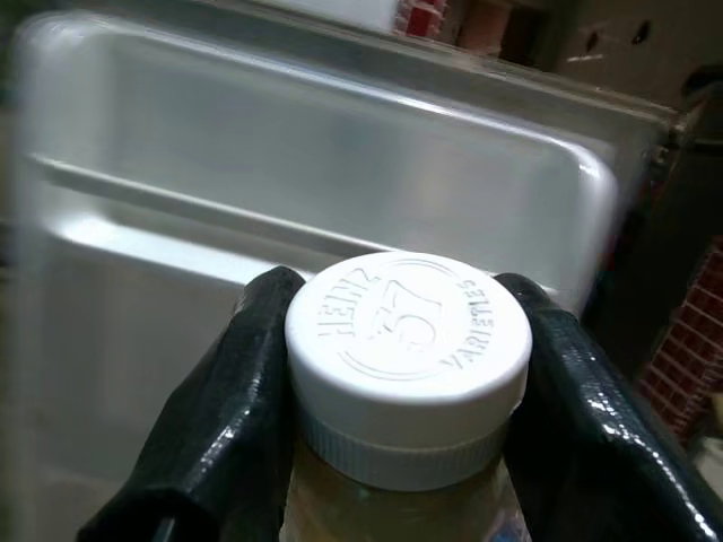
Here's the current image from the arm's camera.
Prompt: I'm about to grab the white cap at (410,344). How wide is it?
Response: Roughly 1.3 in

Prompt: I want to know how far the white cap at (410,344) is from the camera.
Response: Roughly 2.5 in

